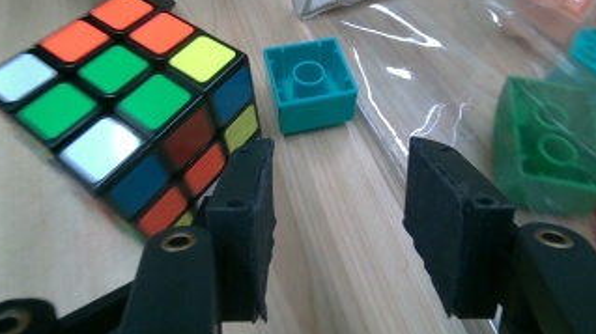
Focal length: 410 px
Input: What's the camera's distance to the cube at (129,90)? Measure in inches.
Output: In camera coordinates, the cube at (129,90) has a depth of 4.4 in.
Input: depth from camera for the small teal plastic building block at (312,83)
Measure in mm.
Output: Relative to the camera, the small teal plastic building block at (312,83) sits at a depth of 158 mm.
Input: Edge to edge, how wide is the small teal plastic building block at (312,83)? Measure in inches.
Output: The estimated width of the small teal plastic building block at (312,83) is 1.3 in.
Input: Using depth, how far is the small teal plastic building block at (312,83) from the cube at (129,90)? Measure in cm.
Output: The segment joining the small teal plastic building block at (312,83) and the cube at (129,90) has a length of 7.0 cm.
